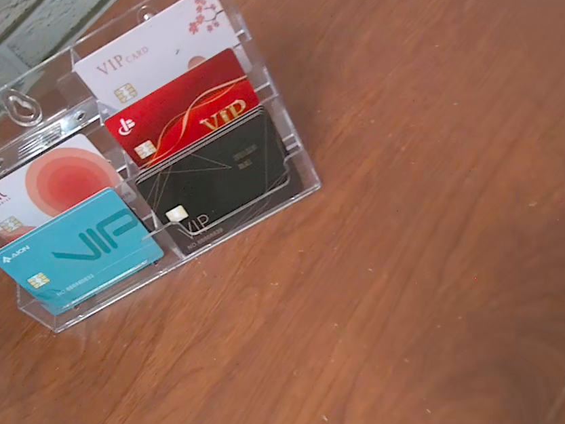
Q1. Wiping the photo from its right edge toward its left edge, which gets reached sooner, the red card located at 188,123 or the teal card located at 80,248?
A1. the red card

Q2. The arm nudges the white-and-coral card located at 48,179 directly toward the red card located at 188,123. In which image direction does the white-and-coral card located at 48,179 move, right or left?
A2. right

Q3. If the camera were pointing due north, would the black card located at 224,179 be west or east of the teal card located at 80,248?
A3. east

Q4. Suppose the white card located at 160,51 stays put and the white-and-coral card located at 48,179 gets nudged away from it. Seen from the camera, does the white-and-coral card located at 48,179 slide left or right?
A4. left

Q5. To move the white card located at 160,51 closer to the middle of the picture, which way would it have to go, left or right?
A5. right

